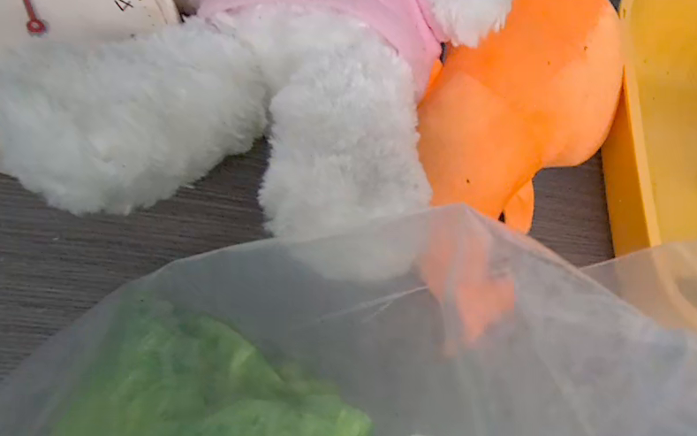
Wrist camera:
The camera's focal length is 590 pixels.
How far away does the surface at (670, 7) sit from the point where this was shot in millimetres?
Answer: 395 millimeters.
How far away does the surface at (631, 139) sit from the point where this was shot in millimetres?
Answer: 332 millimeters.
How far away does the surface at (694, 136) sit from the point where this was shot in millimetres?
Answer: 420 millimeters.
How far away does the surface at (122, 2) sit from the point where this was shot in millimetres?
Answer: 371 millimeters.
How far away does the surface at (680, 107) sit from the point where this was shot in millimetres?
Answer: 427 millimeters.
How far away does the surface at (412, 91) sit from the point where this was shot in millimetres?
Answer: 310 millimeters.
